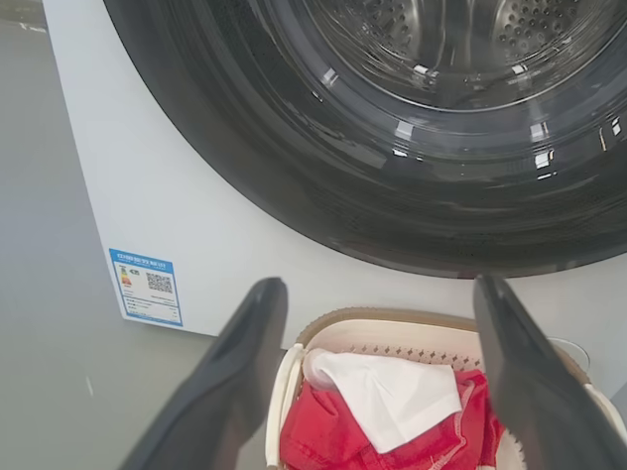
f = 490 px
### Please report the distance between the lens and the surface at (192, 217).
It's roughly 47.4 centimeters from the lens.

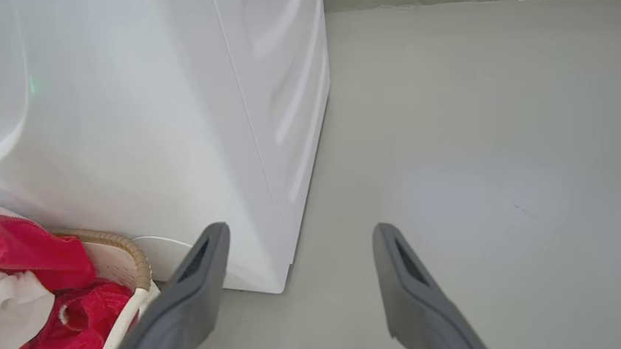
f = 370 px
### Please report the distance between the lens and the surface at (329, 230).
It's roughly 50.3 centimeters from the lens.

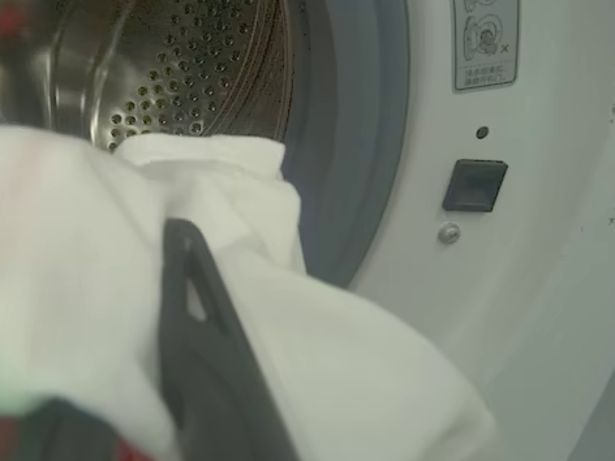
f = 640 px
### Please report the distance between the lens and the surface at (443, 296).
It's roughly 28.1 centimeters from the lens.

